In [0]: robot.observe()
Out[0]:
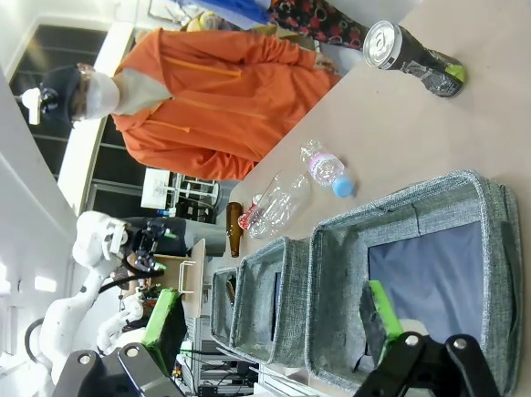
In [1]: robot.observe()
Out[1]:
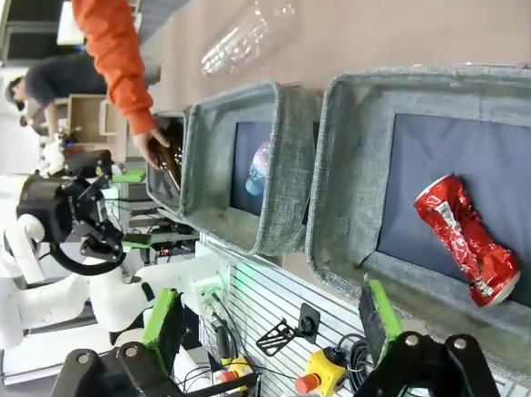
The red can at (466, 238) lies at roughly 25 cm from the camera.
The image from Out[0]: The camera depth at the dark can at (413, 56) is 30 cm.
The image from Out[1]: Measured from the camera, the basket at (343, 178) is 37 cm away.
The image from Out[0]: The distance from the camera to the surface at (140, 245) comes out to 92 cm.
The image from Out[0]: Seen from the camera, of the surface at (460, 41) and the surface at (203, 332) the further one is the surface at (203, 332).
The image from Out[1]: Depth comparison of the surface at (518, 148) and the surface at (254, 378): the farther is the surface at (254, 378).
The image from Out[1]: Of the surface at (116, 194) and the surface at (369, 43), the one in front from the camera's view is the surface at (369, 43).
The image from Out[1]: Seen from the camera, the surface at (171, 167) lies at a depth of 79 cm.
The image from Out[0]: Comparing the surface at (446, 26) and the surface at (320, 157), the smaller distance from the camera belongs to the surface at (446, 26).
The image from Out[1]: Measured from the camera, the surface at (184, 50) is 83 cm away.
